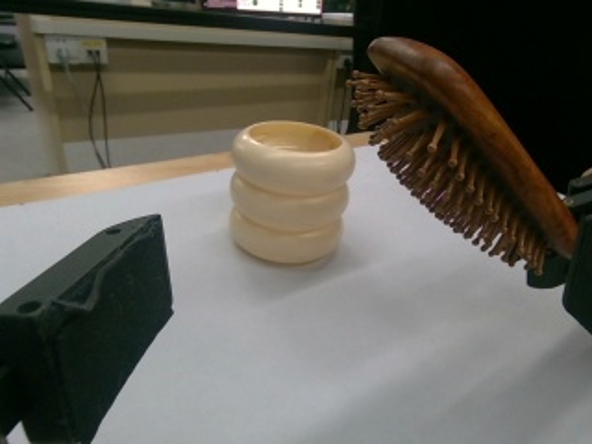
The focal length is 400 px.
Input: Depth of pixel [115, 417] from the viewer?
A: 218 mm
B: 124 mm
C: 71 mm
Output: A: 218 mm
Input: which of pixel [119, 128] and pixel [160, 424] does the camera see from farther away
A: pixel [160, 424]
B: pixel [119, 128]
Output: B: pixel [119, 128]
Input: Guess how far pixel [69, 222] is from the lens.
A: 375 mm
B: 242 mm
Output: A: 375 mm
